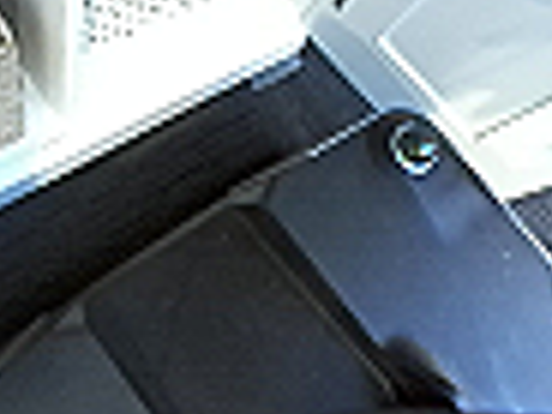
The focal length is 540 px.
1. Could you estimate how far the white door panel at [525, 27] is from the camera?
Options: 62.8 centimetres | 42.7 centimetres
62.8 centimetres
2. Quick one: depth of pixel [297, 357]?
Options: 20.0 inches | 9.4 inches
20.0 inches
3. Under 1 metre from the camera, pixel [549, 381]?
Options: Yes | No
Yes
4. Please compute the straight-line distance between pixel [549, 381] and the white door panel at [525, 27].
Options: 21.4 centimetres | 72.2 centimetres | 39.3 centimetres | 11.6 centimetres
39.3 centimetres
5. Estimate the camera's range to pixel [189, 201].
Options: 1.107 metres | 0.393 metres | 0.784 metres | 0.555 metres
0.784 metres
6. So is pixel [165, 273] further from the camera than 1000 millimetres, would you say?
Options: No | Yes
No
